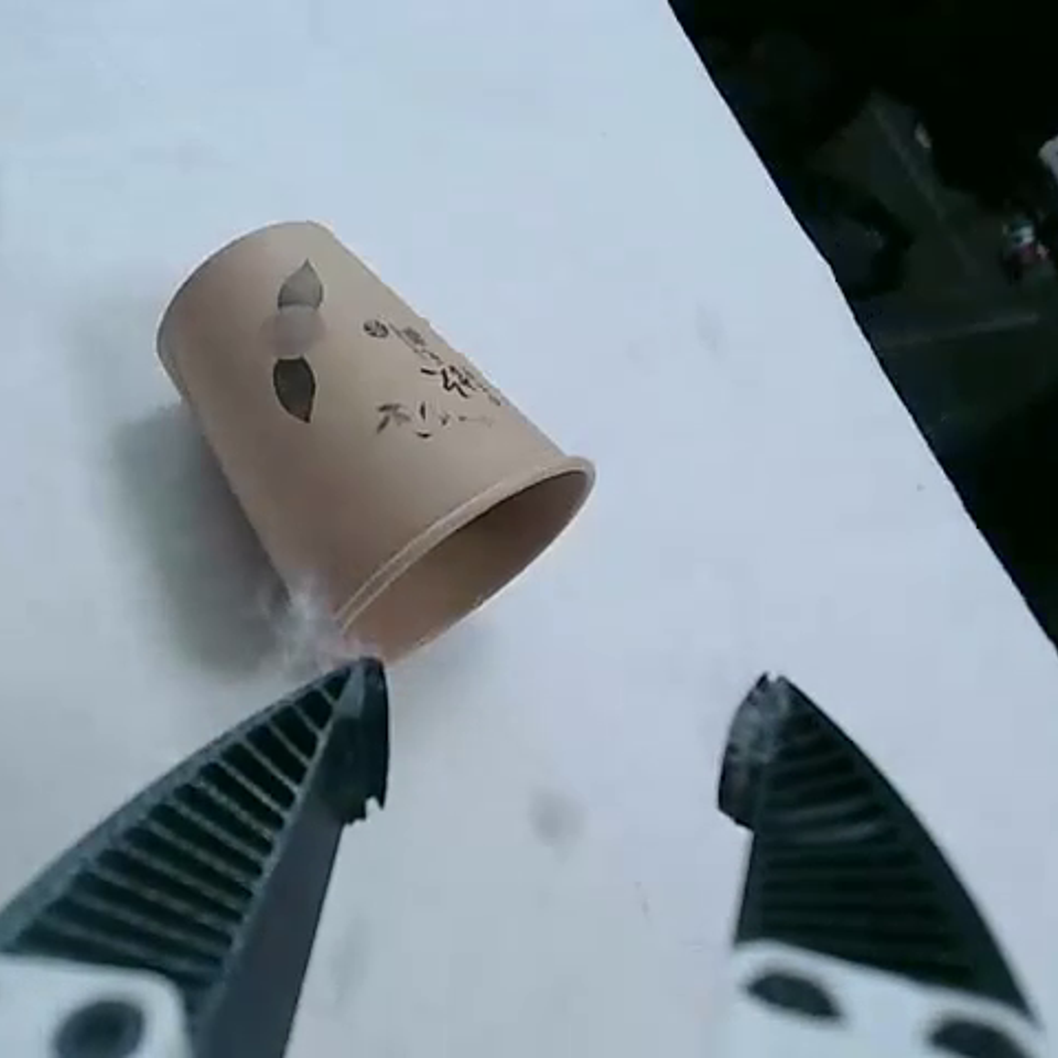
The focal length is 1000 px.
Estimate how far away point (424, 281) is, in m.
0.29
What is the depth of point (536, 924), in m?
0.23
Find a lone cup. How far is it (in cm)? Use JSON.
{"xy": [360, 430], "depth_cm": 18.4}
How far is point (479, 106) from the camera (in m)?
0.32
